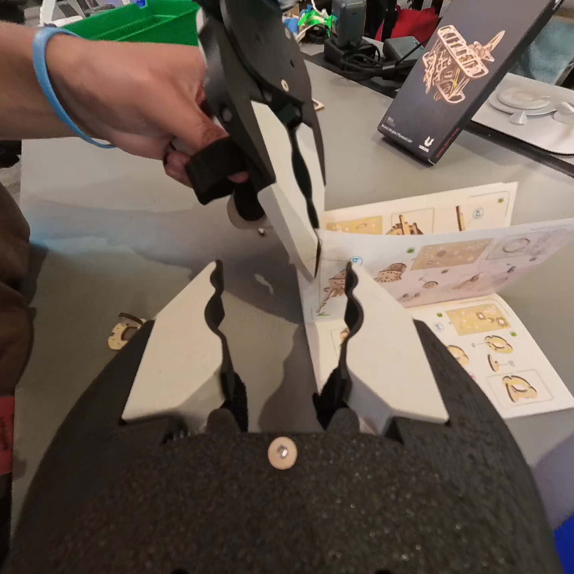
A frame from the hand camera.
How far does the camera sit from pixel (520, 467)? Answer in a sentence.
It's about 5.1 centimeters away.

Which lies at the greater depth: pixel (424, 167) or pixel (10, 336)? Answer in a sentence.
That's pixel (424, 167).

Distance of pixel (10, 336) relative to pixel (291, 155)? Tell me briefly.
About 26.6 centimeters.

Find the real distance, not the image one, between pixel (5, 434) and pixel (520, 467). Tell me briefly.
Best guess: 29.0 centimeters.

From where the camera sits, does pixel (291, 155) lie nearer than pixel (532, 9)?
yes

So how far away from us is pixel (338, 1) in this picture? Tell me briefly.
43.6 centimeters from the camera.

